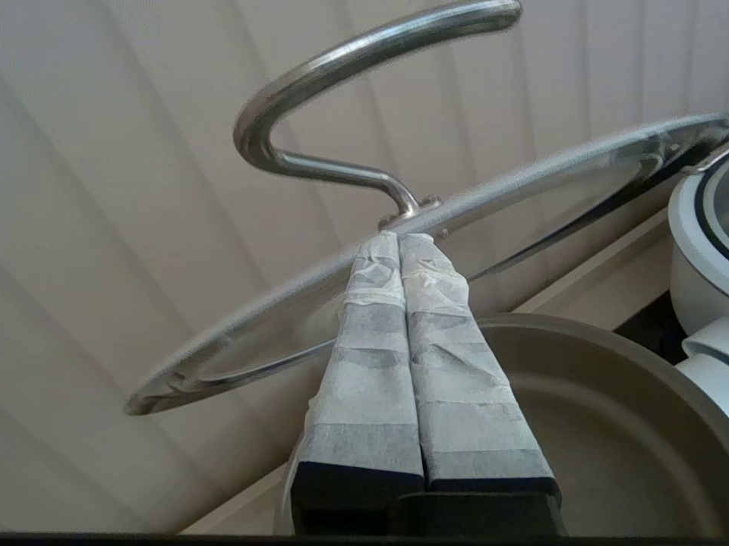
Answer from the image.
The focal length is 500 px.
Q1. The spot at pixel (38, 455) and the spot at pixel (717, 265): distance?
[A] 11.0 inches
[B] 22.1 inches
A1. [B] 22.1 inches

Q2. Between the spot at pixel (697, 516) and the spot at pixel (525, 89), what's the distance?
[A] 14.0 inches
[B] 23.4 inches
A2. [A] 14.0 inches

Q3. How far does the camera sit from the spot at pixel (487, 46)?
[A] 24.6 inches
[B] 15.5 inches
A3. [B] 15.5 inches

